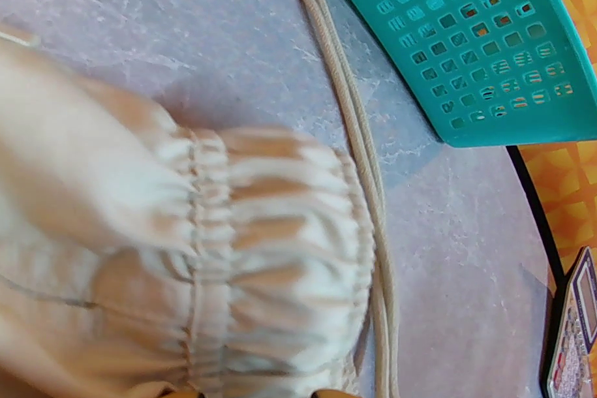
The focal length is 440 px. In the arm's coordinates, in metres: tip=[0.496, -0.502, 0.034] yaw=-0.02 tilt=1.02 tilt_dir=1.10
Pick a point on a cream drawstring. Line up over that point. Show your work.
Cream drawstring: at (382, 295)
Going straight down, the gripper lands at: (217, 381)
Gap right in the image ≈ 0.085 m
Gap up in the image ≈ 0.027 m
Image right, in the arm's axes = (cos(yaw), sin(yaw)) = (cos(-0.02), sin(-0.02)) = (1.000, -0.020)
Image up, in the arm's axes = (-sin(yaw), cos(yaw)) = (0.020, 1.000)
Move = gap right · image right + gap up · image up = 0.085 · (1.000, -0.020) + 0.027 · (0.020, 1.000) = (0.086, 0.025) m
Goal = tip + move = (0.496, -0.502) + (0.086, 0.025) = (0.582, -0.477) m
Length of the move = √(0.086² + 0.025²) = 0.090 m
Lined up to begin with (within 0.02 m)? 0.090 ≥ 0.02, so no
